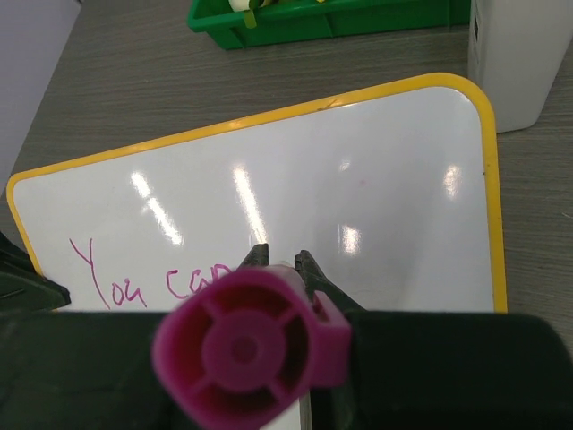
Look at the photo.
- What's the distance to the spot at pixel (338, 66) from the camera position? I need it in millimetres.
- Roughly 391 mm.
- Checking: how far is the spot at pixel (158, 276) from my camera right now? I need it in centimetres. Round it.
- Roughly 25 cm.
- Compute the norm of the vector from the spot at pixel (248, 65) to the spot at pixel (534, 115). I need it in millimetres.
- Roughly 325 mm.
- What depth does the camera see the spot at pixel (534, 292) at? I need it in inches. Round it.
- Roughly 10 in.
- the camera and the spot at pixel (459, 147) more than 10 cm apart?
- Yes.
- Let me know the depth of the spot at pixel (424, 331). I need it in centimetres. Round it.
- Roughly 3 cm.
